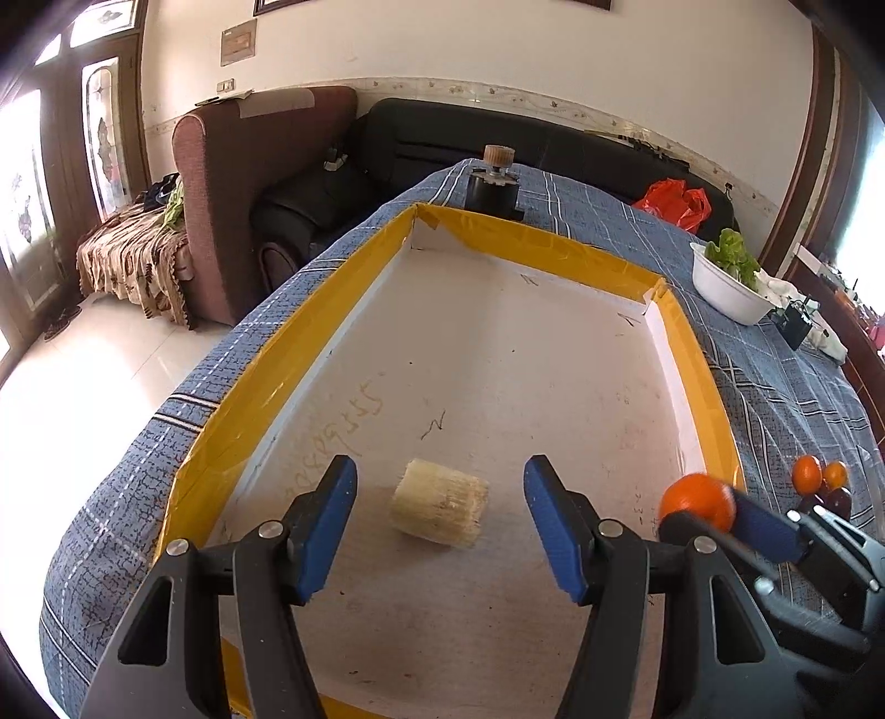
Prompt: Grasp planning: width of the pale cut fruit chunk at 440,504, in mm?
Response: Approximately 31 millimeters.

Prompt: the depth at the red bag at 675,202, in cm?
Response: 80 centimeters, roughly.

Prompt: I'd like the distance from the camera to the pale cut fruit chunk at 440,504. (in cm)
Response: The camera is 11 centimeters from the pale cut fruit chunk at 440,504.

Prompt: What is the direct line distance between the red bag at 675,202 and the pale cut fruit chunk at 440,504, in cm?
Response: It comes to 119 centimeters.

